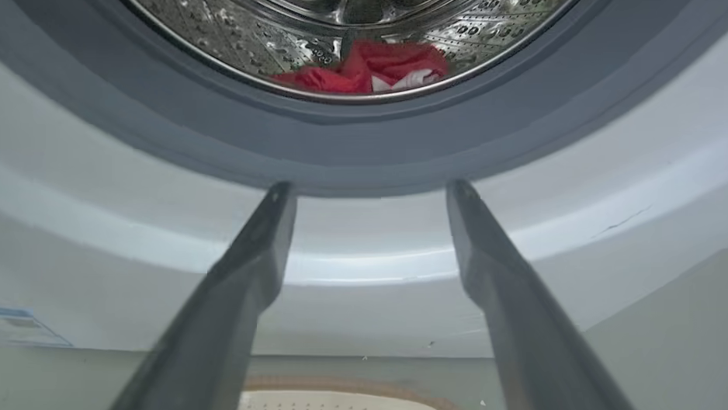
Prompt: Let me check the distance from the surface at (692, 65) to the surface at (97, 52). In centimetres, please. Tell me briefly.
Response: ~28.6 cm

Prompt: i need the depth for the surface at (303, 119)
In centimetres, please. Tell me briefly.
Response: About 24.9 cm from the camera.

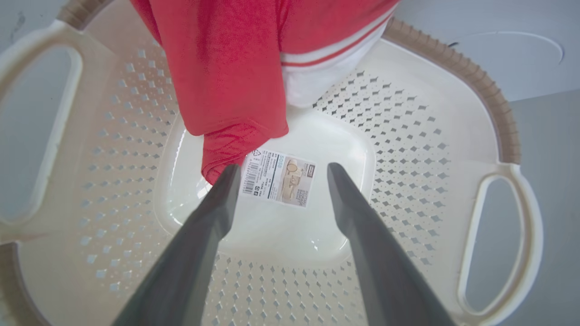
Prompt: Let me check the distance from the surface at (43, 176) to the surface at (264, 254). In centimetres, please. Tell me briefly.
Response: ~20.4 cm

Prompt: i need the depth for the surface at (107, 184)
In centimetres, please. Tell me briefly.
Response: About 16.9 cm from the camera.

